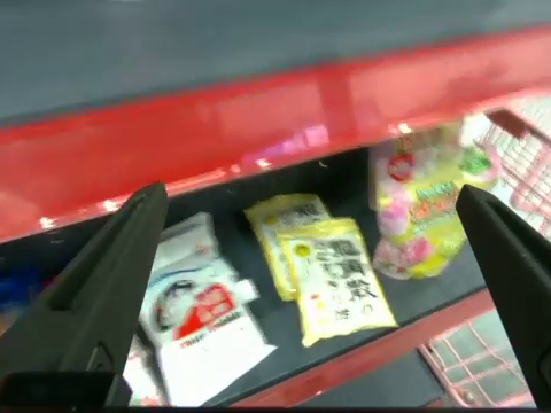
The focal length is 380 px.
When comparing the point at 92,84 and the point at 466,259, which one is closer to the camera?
the point at 92,84

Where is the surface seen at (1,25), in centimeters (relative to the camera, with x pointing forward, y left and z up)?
(21.9, 15.5, 10.3)

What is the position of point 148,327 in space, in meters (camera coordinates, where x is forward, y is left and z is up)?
(0.479, 0.161, -0.154)

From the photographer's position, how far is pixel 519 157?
1.798 ft

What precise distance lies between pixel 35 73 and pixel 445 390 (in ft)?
3.093

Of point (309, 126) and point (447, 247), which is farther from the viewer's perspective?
point (447, 247)

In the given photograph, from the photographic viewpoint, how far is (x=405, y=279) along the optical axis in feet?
1.874

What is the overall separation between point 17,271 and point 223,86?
0.532 meters

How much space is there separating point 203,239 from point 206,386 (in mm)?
197

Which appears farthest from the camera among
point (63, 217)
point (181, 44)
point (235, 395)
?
point (235, 395)

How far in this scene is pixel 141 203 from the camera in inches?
4.51

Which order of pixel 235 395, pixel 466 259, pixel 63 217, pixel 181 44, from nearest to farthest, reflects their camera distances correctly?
pixel 63 217 < pixel 181 44 < pixel 235 395 < pixel 466 259

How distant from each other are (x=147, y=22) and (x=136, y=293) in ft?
0.570

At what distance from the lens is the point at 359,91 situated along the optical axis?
18.2 cm

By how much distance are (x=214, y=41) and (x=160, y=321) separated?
38.7 centimetres

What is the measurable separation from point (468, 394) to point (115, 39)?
0.953 m

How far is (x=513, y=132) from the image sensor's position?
0.515 meters

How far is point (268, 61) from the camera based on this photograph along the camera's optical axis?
6.90 inches

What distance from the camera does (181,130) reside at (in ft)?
0.532

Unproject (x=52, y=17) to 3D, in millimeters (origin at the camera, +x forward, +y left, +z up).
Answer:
(226, 131, 111)

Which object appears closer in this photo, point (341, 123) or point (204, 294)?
point (341, 123)

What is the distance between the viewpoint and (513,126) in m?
0.516

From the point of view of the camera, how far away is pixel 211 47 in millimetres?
185
